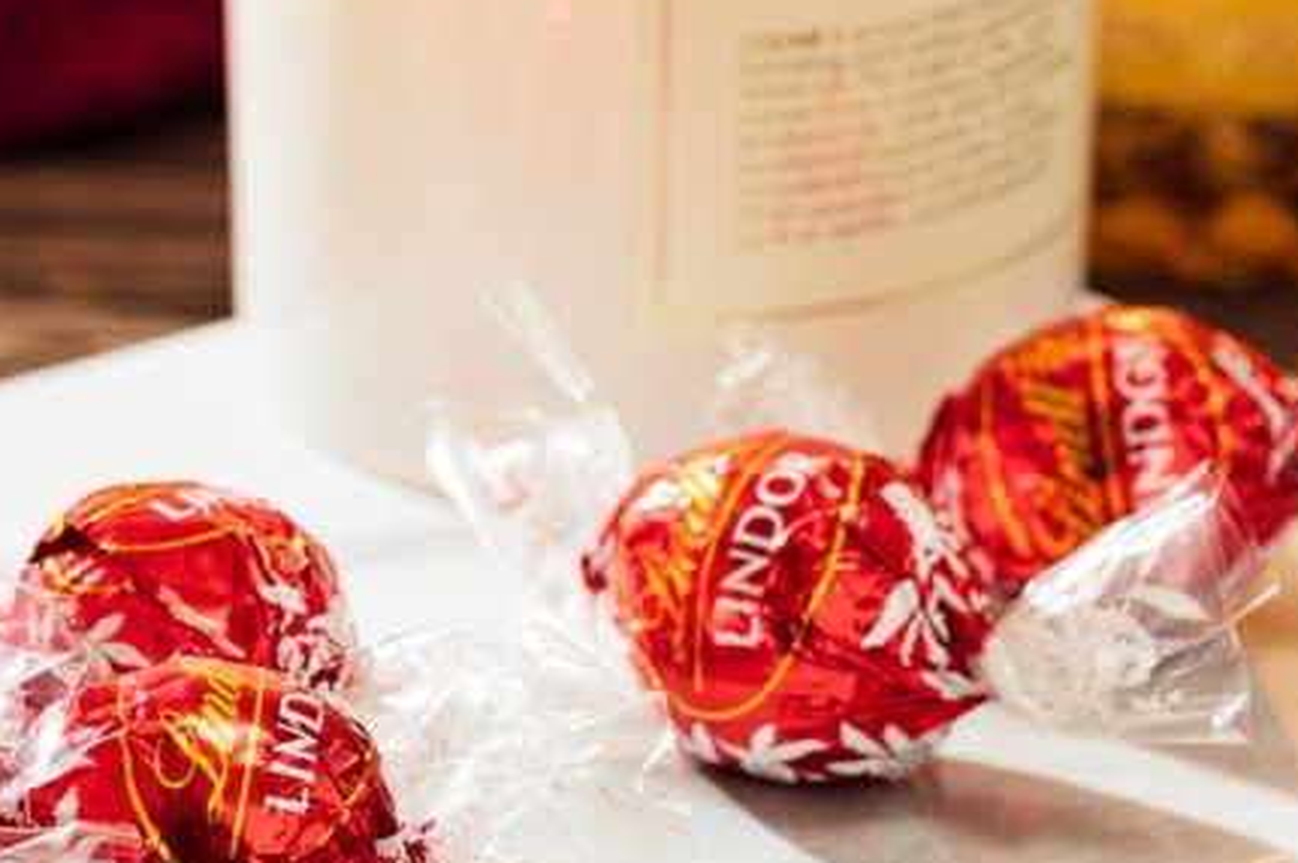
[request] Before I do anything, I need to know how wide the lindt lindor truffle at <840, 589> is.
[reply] From the image, the width of the lindt lindor truffle at <840, 589> is estimated at 0.024 metres.
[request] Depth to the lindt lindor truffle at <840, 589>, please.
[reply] Relative to the camera, the lindt lindor truffle at <840, 589> sits at a depth of 0.367 metres.
